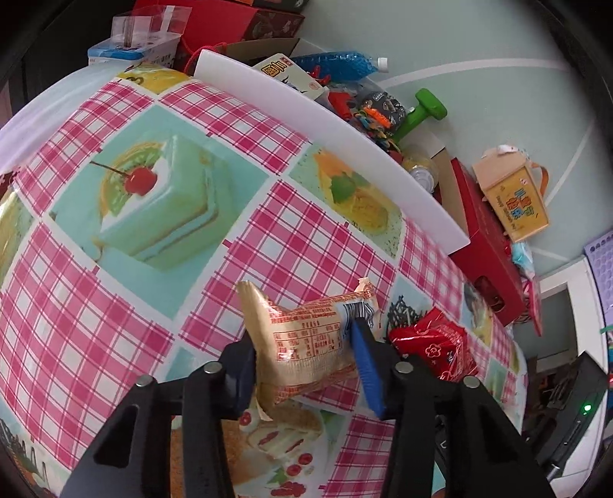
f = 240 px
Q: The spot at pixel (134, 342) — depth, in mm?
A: Approximately 91 mm
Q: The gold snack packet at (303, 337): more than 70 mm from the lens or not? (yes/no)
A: Yes
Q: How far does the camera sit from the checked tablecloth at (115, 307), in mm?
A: Approximately 91 mm
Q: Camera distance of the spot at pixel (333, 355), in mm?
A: Approximately 102 mm
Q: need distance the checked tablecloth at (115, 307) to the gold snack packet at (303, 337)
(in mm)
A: Approximately 98 mm
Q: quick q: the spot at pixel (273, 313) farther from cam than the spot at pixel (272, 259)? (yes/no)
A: No
